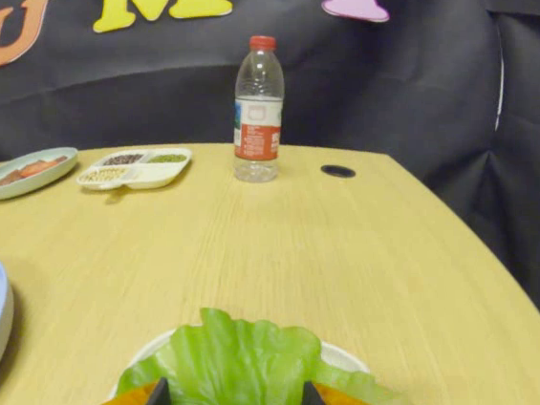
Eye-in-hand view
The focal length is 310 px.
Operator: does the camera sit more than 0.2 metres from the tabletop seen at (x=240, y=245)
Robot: Yes
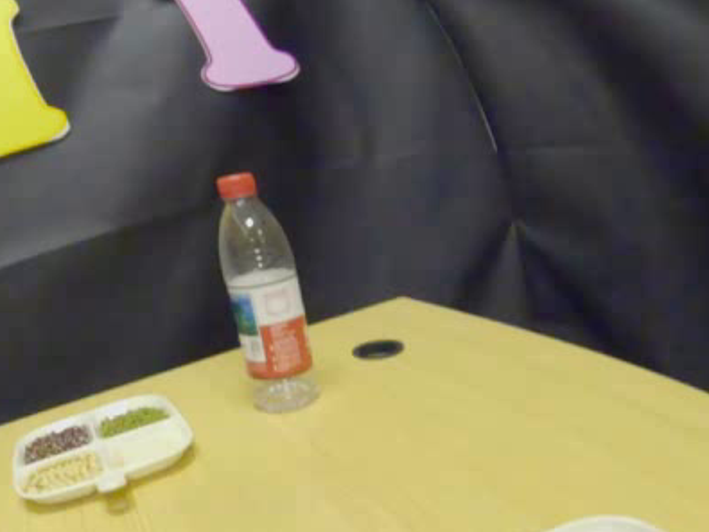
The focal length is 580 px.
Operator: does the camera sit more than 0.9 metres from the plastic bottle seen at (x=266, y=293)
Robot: No
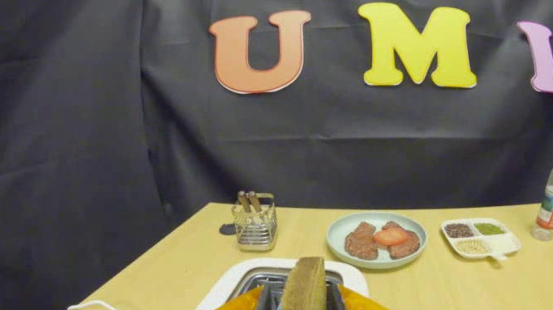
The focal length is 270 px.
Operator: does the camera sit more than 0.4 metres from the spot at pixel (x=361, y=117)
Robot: Yes
